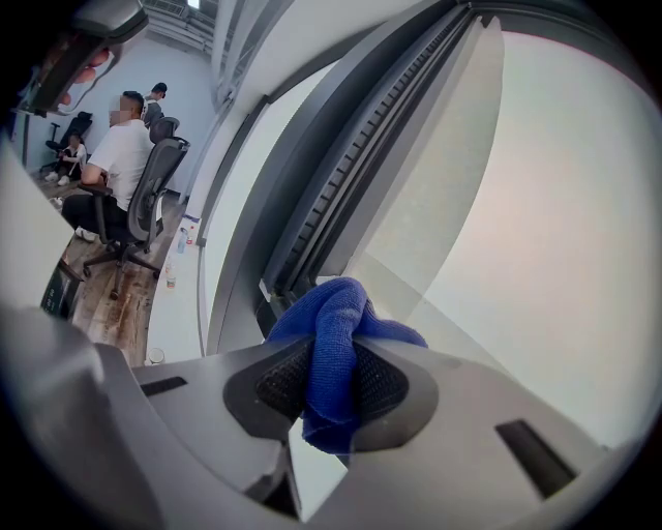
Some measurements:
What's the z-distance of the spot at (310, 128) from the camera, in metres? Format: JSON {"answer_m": 0.12}
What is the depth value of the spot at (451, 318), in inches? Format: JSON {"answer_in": 5}
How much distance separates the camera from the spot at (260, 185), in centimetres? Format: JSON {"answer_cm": 16}
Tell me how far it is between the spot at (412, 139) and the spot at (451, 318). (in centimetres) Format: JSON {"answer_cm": 19}
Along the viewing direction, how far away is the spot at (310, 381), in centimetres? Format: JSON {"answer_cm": 8}
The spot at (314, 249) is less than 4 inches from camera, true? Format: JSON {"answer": false}
